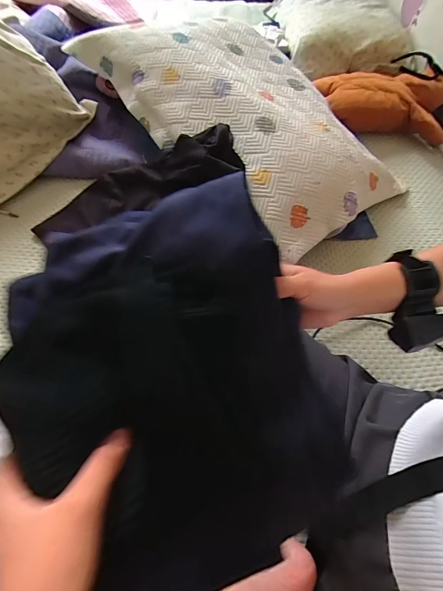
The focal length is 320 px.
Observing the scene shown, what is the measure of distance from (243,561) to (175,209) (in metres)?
0.28

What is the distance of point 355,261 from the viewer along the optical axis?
0.67m

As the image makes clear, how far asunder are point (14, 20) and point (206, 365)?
42.32 inches

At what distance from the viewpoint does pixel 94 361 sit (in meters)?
0.24

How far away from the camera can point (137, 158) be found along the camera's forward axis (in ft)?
2.39

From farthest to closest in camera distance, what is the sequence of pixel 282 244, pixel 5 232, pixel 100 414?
pixel 5 232 > pixel 282 244 > pixel 100 414

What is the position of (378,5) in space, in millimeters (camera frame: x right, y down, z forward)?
(576, -1061, 1127)

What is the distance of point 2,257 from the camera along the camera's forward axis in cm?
61.5

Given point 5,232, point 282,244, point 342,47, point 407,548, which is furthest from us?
point 342,47

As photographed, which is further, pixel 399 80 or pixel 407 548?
pixel 399 80

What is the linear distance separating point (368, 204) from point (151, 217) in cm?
57.0

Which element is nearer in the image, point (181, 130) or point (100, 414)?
point (100, 414)

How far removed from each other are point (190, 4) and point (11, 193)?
4.161 ft

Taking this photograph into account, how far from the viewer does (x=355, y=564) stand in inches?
13.47

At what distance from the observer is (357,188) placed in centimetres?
63.2

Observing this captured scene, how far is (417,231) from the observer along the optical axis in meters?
0.70

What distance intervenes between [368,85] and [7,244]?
953 millimetres

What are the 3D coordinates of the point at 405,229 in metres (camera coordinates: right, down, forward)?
(0.411, -0.148, 0.708)

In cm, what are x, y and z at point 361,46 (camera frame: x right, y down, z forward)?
(45.8, -81.3, 101.0)

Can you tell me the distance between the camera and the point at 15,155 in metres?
0.65

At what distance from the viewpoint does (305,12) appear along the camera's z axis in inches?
42.74

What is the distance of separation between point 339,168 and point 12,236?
0.67 m
